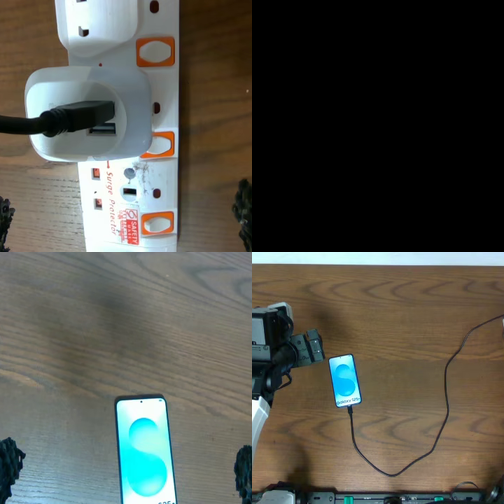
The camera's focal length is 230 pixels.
Prompt: how far in front of the tool tip is the white adapter at (132, 115), along the approach
Report lengths in inches. A rough figure will do.
Response: 1

